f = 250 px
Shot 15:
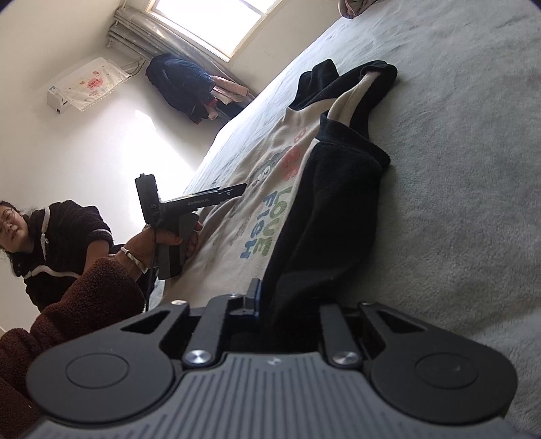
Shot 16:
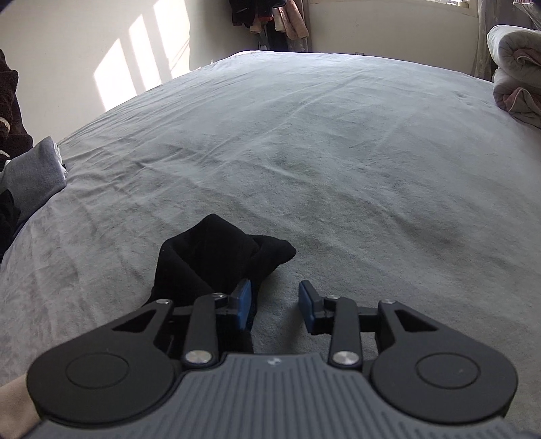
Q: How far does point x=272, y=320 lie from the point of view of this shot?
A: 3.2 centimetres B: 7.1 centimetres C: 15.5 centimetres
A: C: 15.5 centimetres
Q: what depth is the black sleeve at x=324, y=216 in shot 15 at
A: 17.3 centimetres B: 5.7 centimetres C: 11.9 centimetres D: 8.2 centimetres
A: C: 11.9 centimetres
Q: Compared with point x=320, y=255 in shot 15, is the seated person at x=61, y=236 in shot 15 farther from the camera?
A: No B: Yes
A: B: Yes
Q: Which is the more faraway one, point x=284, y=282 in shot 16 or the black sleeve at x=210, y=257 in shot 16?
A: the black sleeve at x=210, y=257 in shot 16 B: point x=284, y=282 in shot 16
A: B: point x=284, y=282 in shot 16
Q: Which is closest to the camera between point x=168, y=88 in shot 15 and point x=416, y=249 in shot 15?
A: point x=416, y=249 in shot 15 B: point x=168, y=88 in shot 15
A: A: point x=416, y=249 in shot 15
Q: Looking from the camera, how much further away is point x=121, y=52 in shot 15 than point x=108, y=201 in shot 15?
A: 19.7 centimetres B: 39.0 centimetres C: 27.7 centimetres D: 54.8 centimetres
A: B: 39.0 centimetres
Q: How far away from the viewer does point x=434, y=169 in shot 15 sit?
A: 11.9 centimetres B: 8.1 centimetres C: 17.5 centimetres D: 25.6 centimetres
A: A: 11.9 centimetres
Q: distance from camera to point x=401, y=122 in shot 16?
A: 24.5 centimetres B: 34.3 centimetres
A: B: 34.3 centimetres
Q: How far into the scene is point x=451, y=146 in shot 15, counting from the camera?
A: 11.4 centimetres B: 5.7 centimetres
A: A: 11.4 centimetres
